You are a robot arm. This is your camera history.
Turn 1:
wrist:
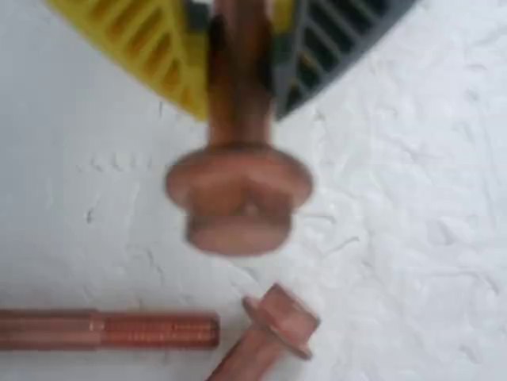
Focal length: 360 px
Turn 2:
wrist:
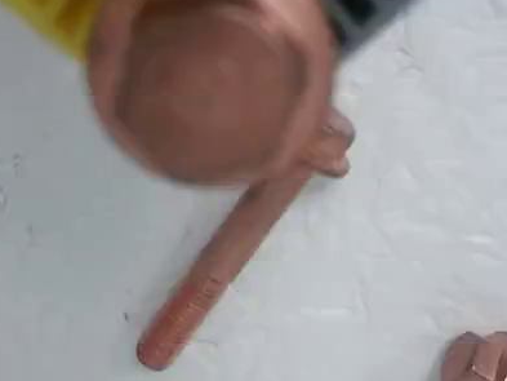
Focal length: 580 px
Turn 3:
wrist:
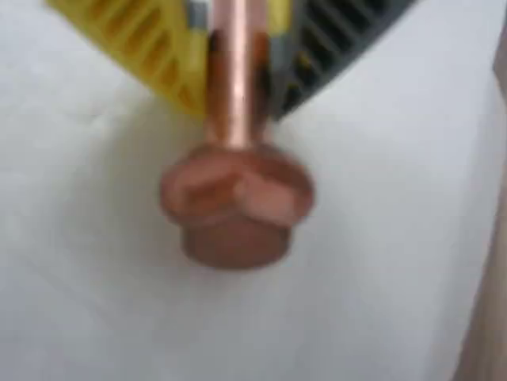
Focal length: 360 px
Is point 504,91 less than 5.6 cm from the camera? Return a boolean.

false

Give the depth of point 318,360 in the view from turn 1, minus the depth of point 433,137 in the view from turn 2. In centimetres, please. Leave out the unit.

4.1

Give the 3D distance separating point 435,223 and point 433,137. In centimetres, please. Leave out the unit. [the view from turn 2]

2.5

